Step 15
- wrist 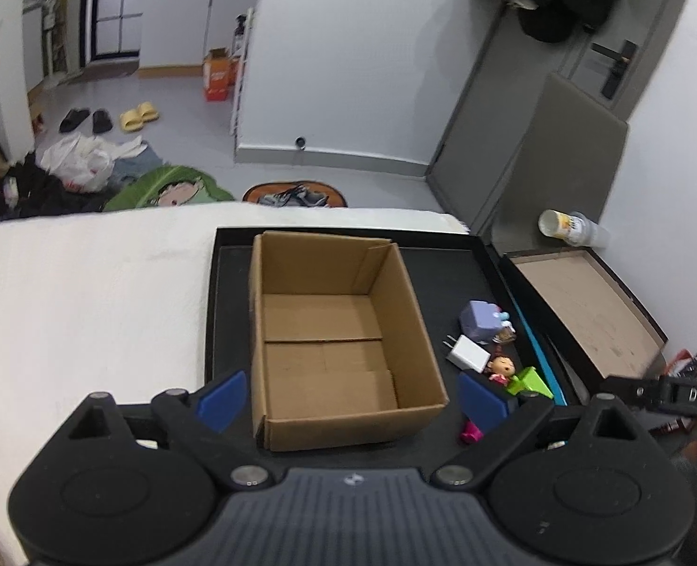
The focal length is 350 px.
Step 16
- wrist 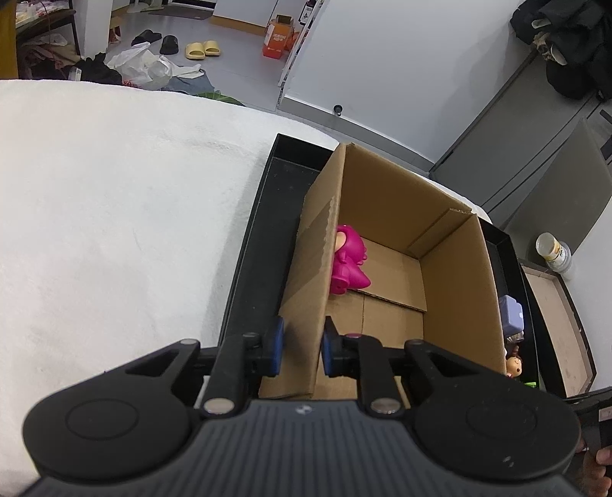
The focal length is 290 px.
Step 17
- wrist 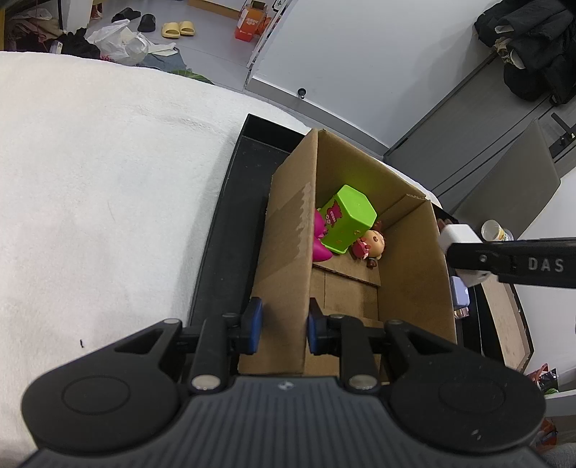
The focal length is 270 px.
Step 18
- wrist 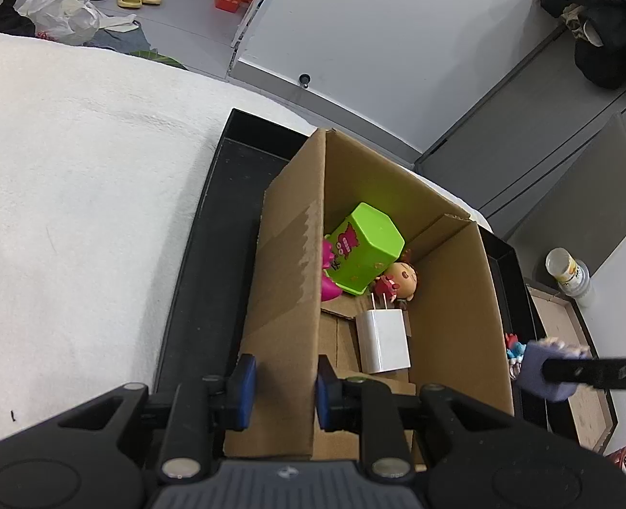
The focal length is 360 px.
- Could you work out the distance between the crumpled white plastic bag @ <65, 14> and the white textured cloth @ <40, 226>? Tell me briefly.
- Around 1047 millimeters, point to point.
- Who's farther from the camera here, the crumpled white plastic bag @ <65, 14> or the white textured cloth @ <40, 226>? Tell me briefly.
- Looks like the crumpled white plastic bag.
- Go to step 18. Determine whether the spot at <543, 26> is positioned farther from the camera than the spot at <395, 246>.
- yes
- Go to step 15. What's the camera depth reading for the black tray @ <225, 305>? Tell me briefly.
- Somewhere near 412 millimeters.
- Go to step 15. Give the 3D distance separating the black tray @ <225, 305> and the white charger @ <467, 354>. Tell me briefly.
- It comes to 310 millimeters.
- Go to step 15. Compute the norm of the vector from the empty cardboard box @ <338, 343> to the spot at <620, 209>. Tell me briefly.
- 887 millimeters or so.
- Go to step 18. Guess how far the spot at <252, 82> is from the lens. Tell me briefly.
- Estimated at 1277 millimeters.
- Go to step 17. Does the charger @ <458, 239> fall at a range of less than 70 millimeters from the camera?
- no
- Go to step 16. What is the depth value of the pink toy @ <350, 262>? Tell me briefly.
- 234 millimeters, roughly.
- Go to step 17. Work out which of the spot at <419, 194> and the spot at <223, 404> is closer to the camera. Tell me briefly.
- It looks like the spot at <223, 404> is nearer.
